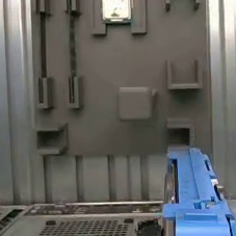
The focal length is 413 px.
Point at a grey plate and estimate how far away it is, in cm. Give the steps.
Pixel: (119, 61)
Endpoints: (34, 66), (209, 61)
Size in pixels = sqrt((209 - 34)**2 + (66 - 61)**2) = 175 px
Actual size ~ 20.6 cm
Distance = focal length * actual size / size in pixels = 413 * 20.6 / 175 = 48.6 cm
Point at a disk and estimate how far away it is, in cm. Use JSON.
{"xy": [191, 181], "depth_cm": 19.4}
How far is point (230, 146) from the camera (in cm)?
49.7
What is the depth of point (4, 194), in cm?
50.4
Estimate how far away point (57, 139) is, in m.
0.471
